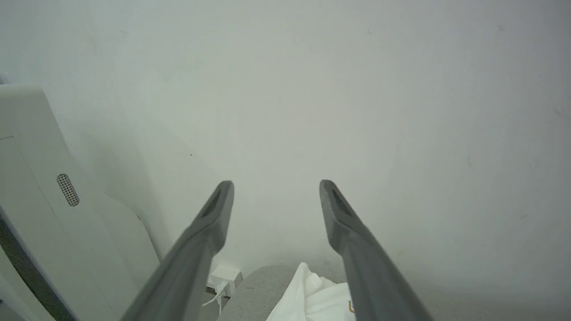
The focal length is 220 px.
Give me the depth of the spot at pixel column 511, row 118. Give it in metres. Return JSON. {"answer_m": 0.340}
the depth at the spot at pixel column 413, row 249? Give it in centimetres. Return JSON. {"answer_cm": 48.5}
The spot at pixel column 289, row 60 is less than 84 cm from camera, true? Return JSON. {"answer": true}
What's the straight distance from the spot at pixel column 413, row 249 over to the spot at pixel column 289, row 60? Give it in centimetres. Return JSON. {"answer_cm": 49.0}
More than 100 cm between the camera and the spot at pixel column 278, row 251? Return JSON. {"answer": false}
